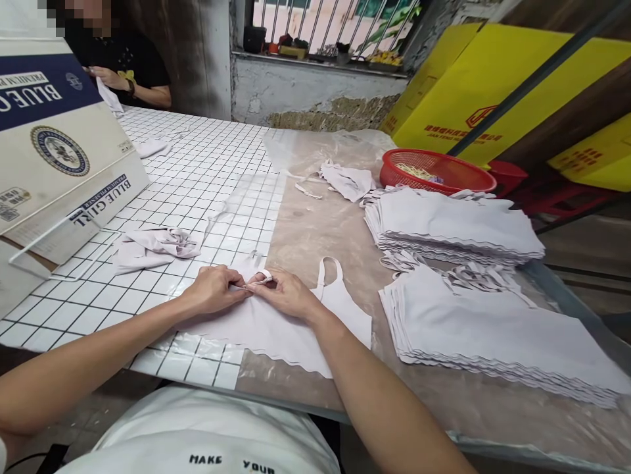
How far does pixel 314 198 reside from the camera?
0.63 m

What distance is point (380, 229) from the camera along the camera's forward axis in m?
0.52

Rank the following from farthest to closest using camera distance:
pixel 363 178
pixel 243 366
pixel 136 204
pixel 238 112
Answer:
pixel 238 112
pixel 363 178
pixel 136 204
pixel 243 366

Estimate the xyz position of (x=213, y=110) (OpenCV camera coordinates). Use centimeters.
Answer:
(-83.4, -139.4, 156.3)

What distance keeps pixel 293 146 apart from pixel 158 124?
598 mm

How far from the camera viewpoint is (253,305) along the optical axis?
33.6 cm

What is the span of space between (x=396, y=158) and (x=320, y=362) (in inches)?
32.75

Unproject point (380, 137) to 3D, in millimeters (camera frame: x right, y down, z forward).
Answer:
(229, -508, 908)

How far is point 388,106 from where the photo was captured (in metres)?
1.80

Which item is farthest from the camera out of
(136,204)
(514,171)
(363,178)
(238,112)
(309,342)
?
(514,171)

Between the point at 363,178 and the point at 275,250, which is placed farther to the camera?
the point at 363,178

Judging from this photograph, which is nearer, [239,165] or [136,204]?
[136,204]

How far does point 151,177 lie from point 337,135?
82.3 cm

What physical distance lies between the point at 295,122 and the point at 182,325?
2.09 m

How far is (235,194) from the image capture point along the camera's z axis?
1.762 feet

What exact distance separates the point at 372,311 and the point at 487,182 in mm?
653

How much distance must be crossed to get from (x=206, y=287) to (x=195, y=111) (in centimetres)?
211.1

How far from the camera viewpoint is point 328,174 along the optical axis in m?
0.72

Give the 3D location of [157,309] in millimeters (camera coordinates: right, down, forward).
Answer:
(-200, 125, 224)

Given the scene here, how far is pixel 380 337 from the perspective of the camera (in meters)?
0.38

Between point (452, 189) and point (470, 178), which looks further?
point (470, 178)

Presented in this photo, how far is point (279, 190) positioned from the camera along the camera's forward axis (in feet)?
1.99

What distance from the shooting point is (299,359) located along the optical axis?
0.997 feet
